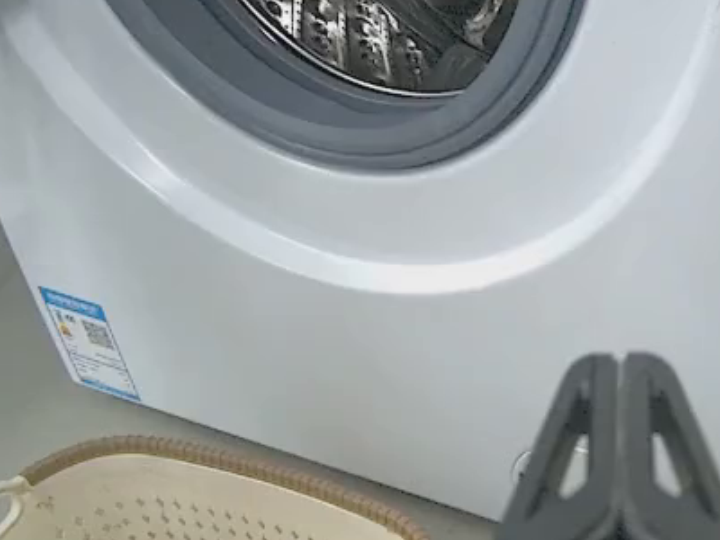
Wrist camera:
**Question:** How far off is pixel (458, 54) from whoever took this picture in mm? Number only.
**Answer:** 532

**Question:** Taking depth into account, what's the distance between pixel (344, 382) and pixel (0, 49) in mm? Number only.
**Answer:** 315

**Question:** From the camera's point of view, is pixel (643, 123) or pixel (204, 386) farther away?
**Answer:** pixel (204, 386)

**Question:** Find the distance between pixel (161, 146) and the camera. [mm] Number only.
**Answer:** 665

